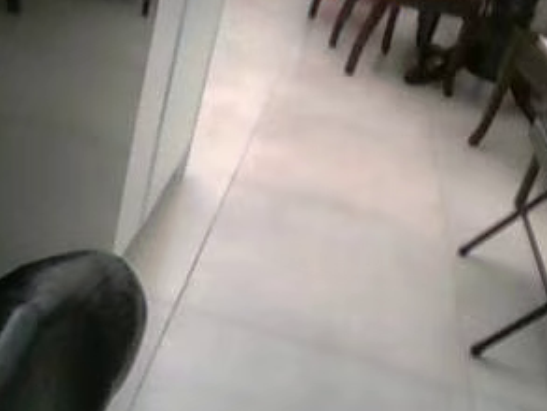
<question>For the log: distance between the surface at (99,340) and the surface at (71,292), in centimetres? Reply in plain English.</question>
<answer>Roughly 1.0 cm in a straight line.</answer>
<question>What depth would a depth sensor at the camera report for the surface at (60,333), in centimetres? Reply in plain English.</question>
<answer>Its depth is about 7.9 cm.</answer>
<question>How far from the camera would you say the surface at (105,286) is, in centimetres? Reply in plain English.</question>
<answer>About 9.3 cm from the camera.</answer>
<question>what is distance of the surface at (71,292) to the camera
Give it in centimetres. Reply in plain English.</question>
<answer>It's about 8.5 cm away.</answer>
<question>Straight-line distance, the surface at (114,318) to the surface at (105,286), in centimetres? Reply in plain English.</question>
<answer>Straight line: 0.5 cm.</answer>
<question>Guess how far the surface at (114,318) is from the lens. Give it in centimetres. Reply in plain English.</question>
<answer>Maybe 9.6 cm.</answer>
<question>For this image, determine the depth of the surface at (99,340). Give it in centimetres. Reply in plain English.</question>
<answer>That's 9.1 cm.</answer>
